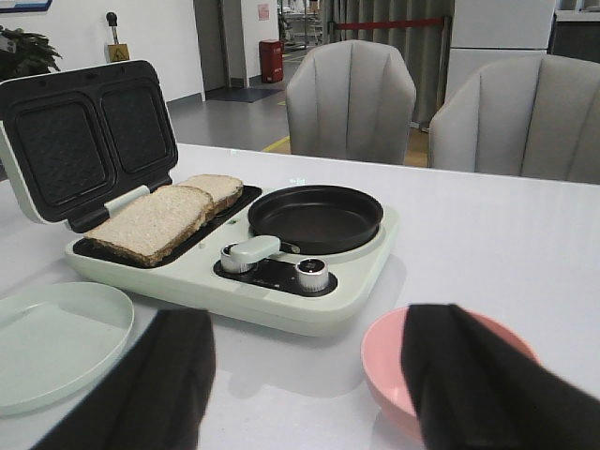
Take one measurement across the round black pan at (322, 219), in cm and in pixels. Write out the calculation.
True size ~ 15.6 cm
Edge pixels: (248, 219), (381, 219)
Size in the image = 381 - 248 = 133 px
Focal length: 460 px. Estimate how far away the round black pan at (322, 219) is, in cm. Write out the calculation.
Depth = focal length * true size / size in the image = 460 * 15.6 / 133 = 54.0 cm
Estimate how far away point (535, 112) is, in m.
1.233
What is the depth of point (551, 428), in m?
0.063
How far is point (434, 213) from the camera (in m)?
0.725
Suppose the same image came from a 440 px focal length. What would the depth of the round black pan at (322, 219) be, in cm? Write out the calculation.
Depth = focal length * true size / size in the image = 440 * 15.6 / 133 = 51.6 cm
